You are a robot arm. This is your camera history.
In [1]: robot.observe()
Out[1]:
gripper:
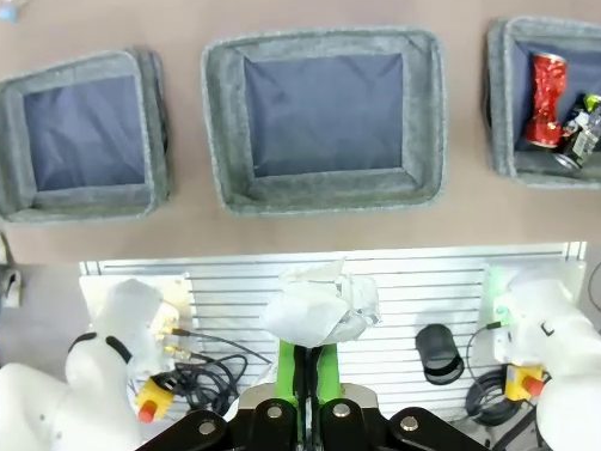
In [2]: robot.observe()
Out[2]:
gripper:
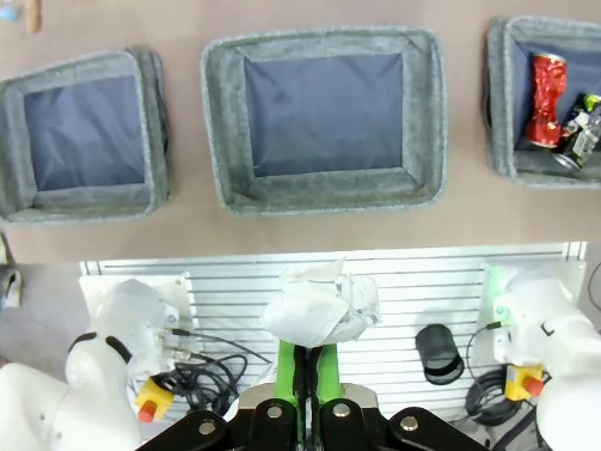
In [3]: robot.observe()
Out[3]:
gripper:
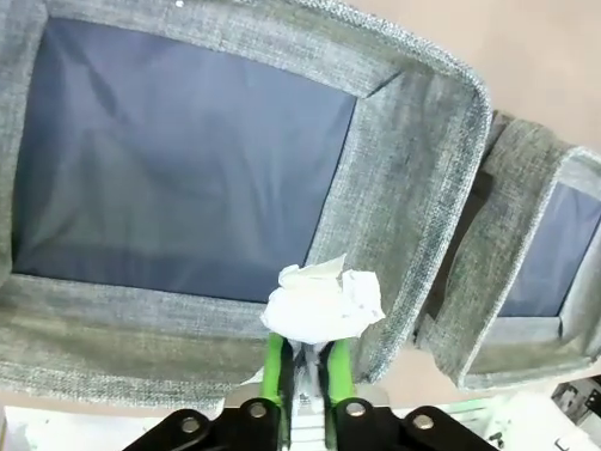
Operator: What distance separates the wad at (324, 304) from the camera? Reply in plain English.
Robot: Its depth is about 0.134 meters.
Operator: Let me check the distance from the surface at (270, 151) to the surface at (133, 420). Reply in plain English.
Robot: About 0.382 meters apart.
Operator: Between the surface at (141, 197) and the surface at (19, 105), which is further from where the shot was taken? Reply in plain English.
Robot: The farther one is the surface at (141, 197).
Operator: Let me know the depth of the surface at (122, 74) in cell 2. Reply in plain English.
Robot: The camera is 0.553 meters from the surface at (122, 74) in cell 2.
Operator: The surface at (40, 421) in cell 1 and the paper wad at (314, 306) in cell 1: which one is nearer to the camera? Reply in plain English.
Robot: The paper wad at (314, 306) in cell 1 is closer.
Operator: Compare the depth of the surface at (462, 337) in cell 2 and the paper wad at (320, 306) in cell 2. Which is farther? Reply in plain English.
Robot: My answer is the surface at (462, 337) in cell 2.
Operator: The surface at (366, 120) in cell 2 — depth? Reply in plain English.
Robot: It's roughly 0.567 meters from the lens.
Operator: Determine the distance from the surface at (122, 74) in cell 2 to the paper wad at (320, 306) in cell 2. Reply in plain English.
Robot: 0.550 meters or so.
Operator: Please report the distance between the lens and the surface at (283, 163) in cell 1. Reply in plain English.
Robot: I'd estimate 0.594 meters.
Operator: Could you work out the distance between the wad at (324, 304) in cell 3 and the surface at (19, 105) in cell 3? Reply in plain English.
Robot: 0.209 meters or so.
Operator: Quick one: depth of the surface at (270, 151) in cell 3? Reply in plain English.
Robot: 0.274 meters.
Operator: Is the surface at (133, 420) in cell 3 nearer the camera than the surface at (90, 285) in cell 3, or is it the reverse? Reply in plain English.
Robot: The surface at (90, 285) in cell 3.
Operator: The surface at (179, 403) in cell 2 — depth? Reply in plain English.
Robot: Its depth is about 0.932 meters.
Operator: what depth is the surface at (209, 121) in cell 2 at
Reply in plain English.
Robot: I'd say 0.499 meters.
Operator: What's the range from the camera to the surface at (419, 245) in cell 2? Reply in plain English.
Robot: About 0.633 meters from the camera.
